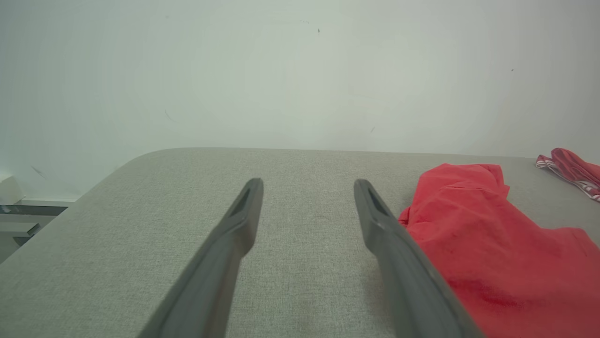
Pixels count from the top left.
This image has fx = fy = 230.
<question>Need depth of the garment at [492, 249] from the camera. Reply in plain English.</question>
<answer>The depth is 21.1 cm.</answer>
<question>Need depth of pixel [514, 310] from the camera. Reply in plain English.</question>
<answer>The depth is 19.0 cm.</answer>
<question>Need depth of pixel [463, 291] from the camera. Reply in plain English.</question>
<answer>The depth is 19.5 cm.</answer>
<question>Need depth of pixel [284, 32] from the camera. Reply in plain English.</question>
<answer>The depth is 55.5 cm.</answer>
